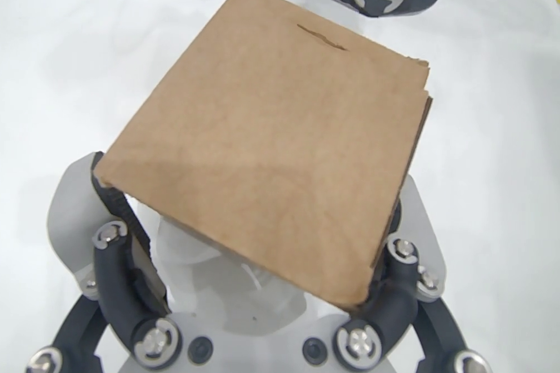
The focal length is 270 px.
1. Hey, how wide's the carton?
A: 4.6 centimeters
B: 8.6 centimeters
B
2. What is the distance between the camera and the carton?
A: 28.1 centimeters
B: 51.8 centimeters
C: 8.3 centimeters
D: 15.3 centimeters
C
